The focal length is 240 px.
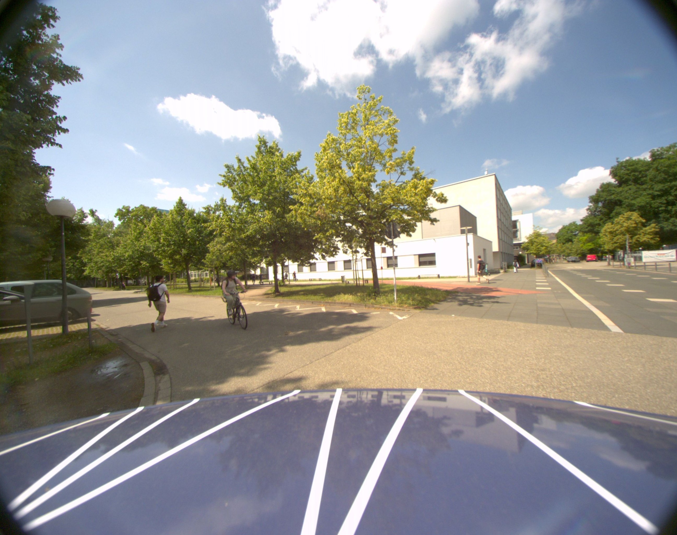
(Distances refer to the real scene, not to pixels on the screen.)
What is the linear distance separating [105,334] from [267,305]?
222 inches

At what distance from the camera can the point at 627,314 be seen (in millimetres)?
6590

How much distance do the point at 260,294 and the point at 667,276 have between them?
2951 cm

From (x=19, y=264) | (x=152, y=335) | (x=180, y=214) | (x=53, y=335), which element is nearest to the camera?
(x=152, y=335)

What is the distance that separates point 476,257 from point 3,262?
37.3 meters

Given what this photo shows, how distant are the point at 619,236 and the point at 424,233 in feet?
81.9

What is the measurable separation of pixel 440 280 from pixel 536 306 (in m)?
14.9

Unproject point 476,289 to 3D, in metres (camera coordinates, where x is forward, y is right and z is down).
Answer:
(13.14, 7.54, 1.08)

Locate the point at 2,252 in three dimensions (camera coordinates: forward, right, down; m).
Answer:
(15.19, -21.55, -1.14)

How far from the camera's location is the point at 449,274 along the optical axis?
26.1m

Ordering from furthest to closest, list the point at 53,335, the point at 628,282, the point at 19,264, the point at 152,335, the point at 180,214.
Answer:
the point at 180,214 > the point at 19,264 > the point at 628,282 > the point at 53,335 > the point at 152,335

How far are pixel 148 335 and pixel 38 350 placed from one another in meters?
2.25

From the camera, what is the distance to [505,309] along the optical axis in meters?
7.79

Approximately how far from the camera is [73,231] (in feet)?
65.8

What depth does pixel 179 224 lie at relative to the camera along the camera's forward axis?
68.4 ft

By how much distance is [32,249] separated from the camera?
16.7 metres

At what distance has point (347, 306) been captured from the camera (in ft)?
30.4

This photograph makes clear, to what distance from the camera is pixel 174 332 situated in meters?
7.59

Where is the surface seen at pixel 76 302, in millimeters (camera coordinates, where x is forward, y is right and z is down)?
(4870, -5402, 661)

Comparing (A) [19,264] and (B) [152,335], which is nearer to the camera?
(B) [152,335]

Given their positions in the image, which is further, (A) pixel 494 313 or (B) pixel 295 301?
(B) pixel 295 301

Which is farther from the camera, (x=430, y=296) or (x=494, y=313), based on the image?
(x=430, y=296)

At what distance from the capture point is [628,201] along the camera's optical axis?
41.5 m
